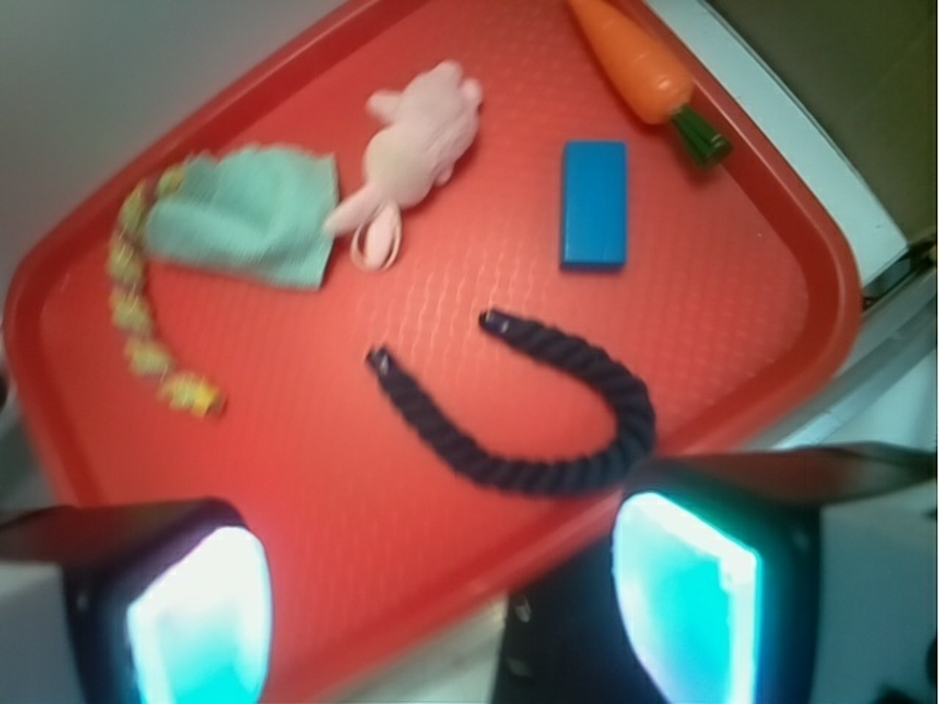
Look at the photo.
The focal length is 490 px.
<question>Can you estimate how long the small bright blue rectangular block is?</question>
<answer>~6.3 cm.</answer>
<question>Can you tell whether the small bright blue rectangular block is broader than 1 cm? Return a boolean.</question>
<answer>True</answer>
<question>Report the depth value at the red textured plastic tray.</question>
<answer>~22.6 cm.</answer>
